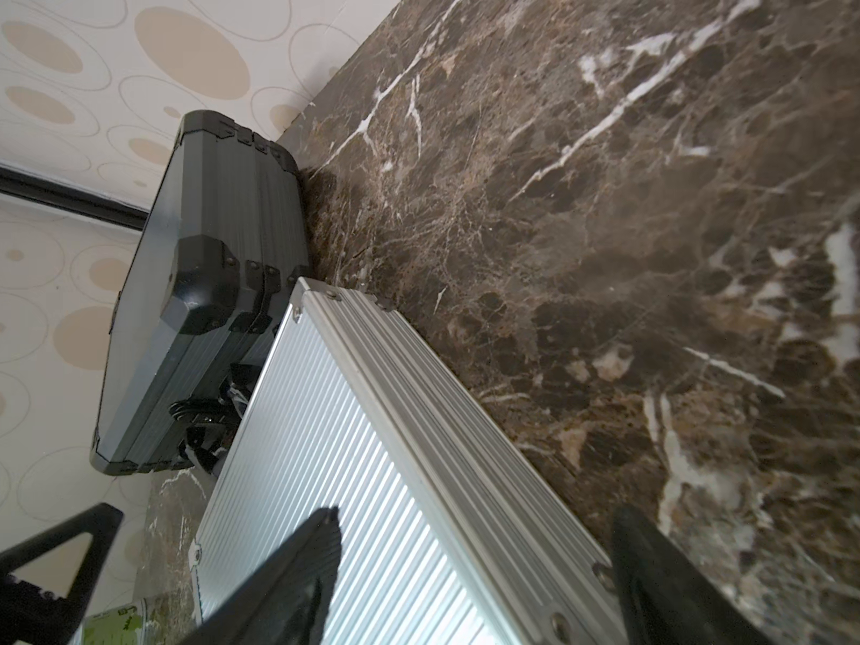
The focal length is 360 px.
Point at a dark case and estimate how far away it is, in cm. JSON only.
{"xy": [219, 263], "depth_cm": 25.6}
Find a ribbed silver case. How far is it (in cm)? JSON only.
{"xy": [470, 556], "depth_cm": 10.3}
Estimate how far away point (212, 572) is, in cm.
22.1
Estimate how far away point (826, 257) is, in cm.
11.1
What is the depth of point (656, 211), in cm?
14.6
